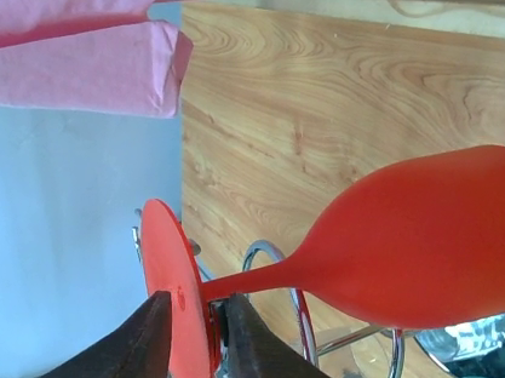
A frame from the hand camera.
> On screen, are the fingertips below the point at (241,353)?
nope
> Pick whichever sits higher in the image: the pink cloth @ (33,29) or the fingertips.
the pink cloth @ (33,29)
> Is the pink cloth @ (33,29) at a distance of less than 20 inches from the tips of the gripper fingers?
yep
